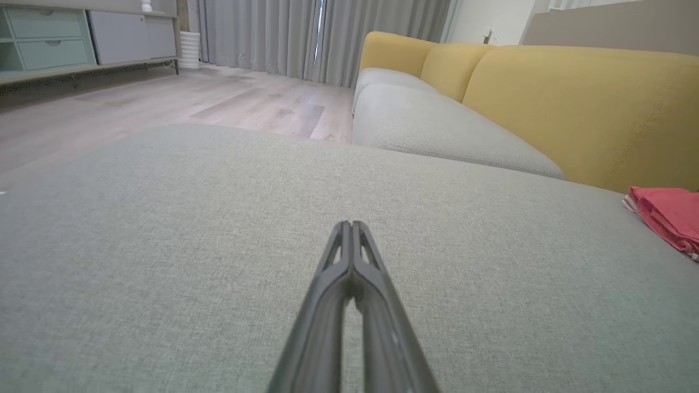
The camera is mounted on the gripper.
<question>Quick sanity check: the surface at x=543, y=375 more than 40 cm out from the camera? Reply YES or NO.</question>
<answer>NO</answer>
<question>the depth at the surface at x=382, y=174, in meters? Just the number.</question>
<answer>0.361</answer>
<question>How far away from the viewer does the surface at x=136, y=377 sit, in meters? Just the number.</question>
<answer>0.136</answer>
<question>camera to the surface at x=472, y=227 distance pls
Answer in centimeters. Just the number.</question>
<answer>28.3</answer>
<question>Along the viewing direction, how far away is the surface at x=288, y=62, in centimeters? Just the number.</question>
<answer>337.2</answer>
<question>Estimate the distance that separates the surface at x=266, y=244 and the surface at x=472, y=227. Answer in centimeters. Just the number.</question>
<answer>21.0</answer>
